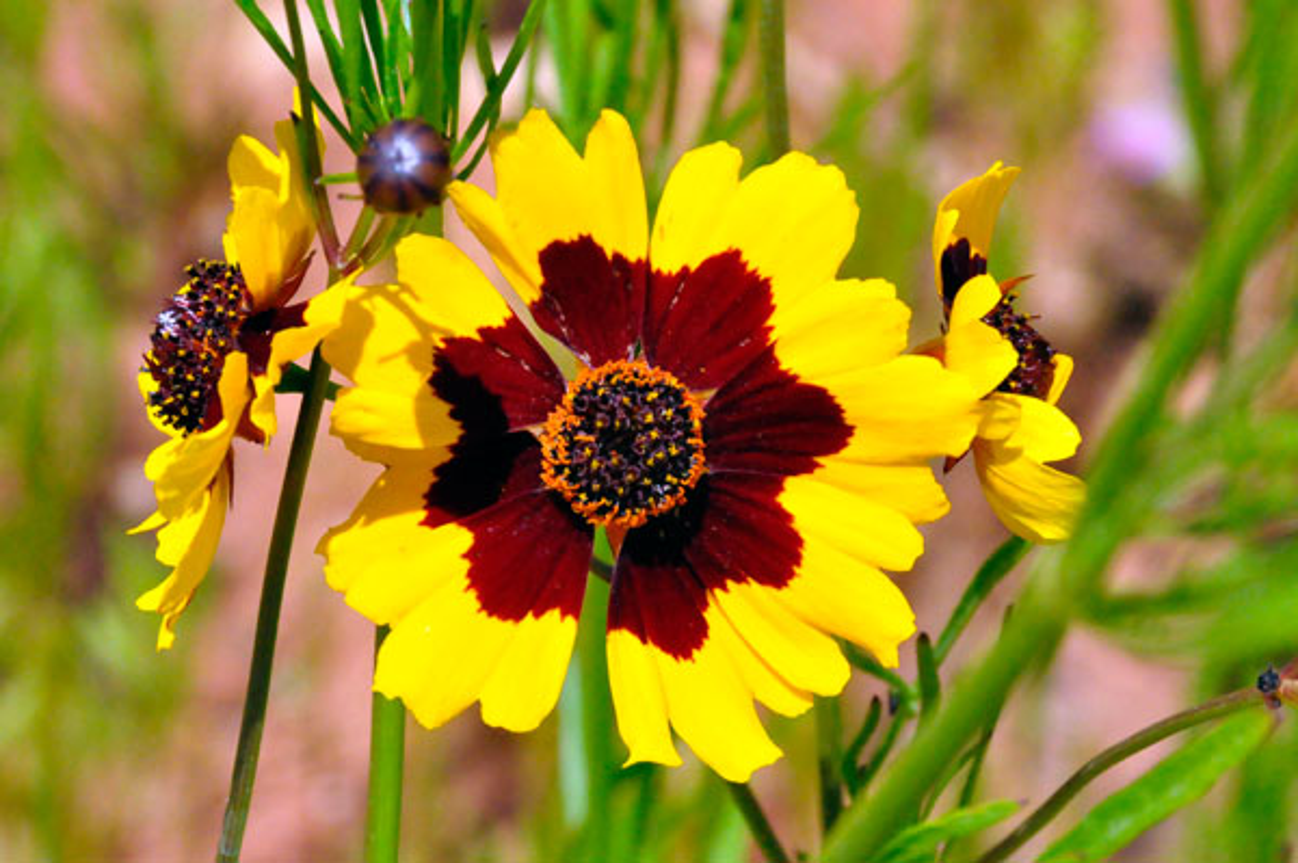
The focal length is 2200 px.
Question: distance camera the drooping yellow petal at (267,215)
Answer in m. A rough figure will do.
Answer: 0.11 m, roughly.

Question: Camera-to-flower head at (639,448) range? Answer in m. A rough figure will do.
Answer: Roughly 0.12 m from the viewpoint.

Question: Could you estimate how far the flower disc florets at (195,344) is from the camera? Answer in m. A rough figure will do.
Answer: Its depth is about 0.12 m.

